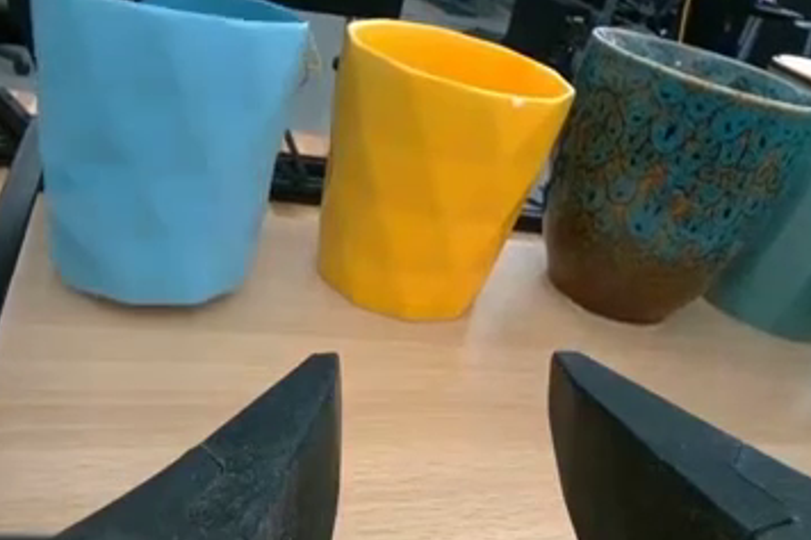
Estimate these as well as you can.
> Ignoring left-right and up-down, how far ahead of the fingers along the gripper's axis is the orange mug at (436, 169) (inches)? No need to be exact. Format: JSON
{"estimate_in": 6}
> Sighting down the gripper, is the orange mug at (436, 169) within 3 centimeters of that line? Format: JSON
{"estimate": true}
